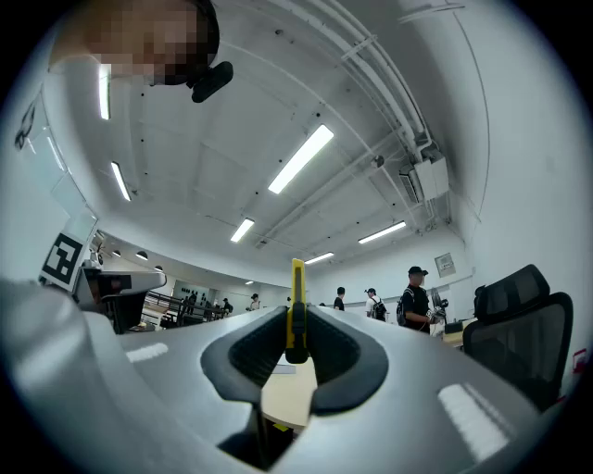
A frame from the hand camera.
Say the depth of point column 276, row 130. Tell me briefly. About 2.05 metres.
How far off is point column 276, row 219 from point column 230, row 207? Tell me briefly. I'd say 1.39 metres.
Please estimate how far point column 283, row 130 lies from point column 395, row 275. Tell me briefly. Approximately 4.89 metres.
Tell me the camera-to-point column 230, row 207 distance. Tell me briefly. About 3.73 metres.
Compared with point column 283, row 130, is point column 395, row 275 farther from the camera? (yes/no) yes
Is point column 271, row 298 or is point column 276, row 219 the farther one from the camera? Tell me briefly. It's point column 271, row 298.
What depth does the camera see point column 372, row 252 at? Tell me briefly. Estimated at 4.76 metres.
